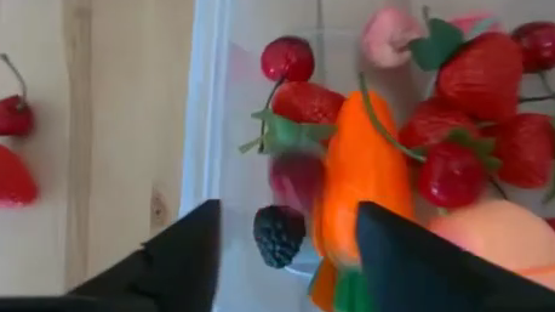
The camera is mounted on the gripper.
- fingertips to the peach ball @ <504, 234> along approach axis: 0.018 meters
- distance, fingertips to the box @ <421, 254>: 0.042 meters
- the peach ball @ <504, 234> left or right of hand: right
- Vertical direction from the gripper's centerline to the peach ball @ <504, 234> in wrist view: down
